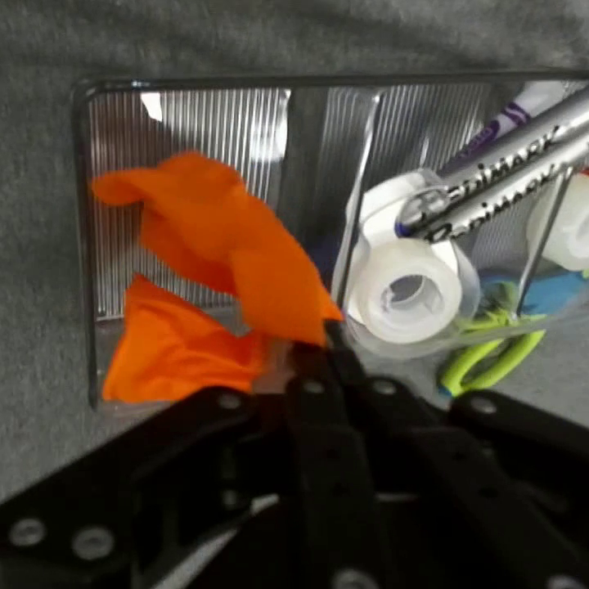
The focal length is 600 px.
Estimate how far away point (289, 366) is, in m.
0.148
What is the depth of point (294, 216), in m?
0.285
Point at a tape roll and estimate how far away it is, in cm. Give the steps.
Position in the image: (403, 317)
Edge pixels: (366, 259), (444, 328)
Size in the image = sqrt((444 - 366)^2 + (328 - 259)^2) = 104 px
True size: about 4.8 cm
Depth = focal length * true size / size in the image = 600 * 4.8 / 104 = 27.7 cm
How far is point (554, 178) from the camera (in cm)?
25.6
